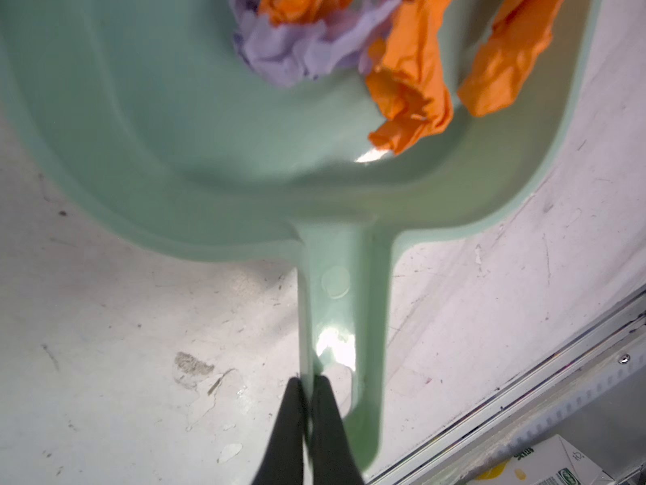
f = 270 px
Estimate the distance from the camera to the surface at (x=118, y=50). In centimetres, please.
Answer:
6.8 cm
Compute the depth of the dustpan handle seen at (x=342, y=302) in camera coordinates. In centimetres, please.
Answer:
8.6 cm
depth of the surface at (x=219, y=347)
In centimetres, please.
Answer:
12.1 cm
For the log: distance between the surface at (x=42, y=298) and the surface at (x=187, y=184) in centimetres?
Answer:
6.5 cm
